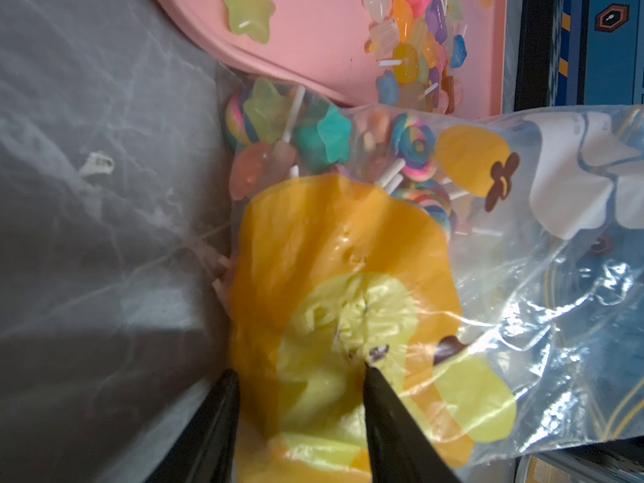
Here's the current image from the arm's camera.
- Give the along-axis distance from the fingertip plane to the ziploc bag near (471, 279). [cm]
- The ziploc bag near (471, 279): 1.8 centimeters.
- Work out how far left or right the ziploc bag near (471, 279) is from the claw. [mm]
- 58 millimeters to the right or so.
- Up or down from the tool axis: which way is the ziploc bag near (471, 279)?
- Move the gripper up.
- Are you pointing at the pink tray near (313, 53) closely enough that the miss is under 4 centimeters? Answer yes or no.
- No.
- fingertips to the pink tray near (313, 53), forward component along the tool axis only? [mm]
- Roughly 84 millimeters ahead of the tips.
